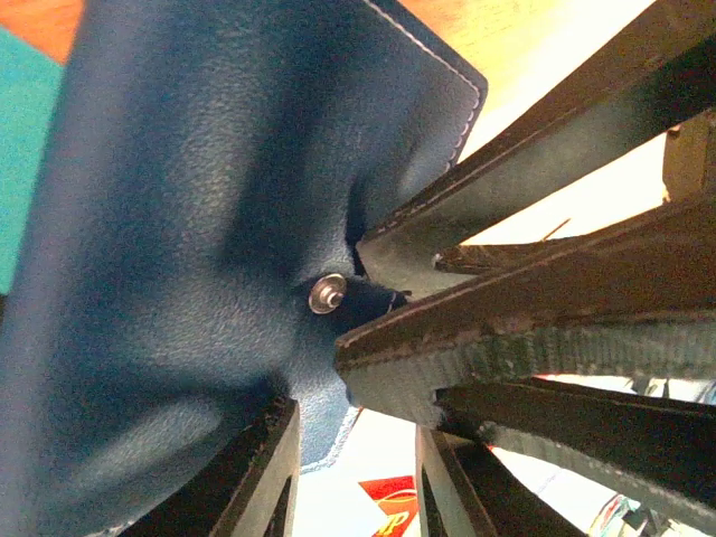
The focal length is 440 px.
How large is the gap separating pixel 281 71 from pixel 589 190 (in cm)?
14.2

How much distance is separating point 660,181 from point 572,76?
17.5 cm

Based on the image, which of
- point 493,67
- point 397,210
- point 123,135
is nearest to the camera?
point 123,135

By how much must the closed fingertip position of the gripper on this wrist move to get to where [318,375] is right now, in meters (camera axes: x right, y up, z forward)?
(-0.009, 0.008, 0.009)

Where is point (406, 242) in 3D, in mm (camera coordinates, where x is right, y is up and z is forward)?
(10, 4, 84)

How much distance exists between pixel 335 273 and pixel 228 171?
0.111ft

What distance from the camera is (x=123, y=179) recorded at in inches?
2.45

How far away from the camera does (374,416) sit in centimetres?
14.7

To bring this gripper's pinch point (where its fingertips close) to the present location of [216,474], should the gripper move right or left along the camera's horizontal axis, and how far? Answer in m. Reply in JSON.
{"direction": "left", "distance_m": 0.020}

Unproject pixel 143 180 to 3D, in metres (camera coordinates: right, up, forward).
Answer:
(-0.030, 0.012, 0.063)

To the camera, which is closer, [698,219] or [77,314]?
[698,219]

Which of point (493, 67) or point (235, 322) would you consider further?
point (493, 67)

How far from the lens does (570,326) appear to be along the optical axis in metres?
0.044

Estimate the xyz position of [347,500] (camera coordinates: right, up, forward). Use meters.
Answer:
(-0.003, -0.087, 0.161)

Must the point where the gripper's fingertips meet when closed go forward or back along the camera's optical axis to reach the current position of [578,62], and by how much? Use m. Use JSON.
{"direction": "forward", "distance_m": 0.034}

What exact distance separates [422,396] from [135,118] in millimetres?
57

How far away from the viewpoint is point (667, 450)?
0.061m

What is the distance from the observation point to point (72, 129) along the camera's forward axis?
0.200ft

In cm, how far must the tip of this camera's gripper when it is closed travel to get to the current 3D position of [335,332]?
2.0

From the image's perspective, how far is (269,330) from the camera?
86 mm

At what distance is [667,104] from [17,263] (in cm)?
9.7

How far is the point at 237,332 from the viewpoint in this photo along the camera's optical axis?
0.081 meters

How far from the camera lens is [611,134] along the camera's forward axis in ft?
0.208

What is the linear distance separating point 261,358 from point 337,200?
0.035 m

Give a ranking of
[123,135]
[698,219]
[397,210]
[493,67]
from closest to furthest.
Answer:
1. [698,219]
2. [123,135]
3. [397,210]
4. [493,67]

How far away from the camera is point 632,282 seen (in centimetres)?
4.1

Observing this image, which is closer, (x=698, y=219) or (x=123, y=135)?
(x=698, y=219)
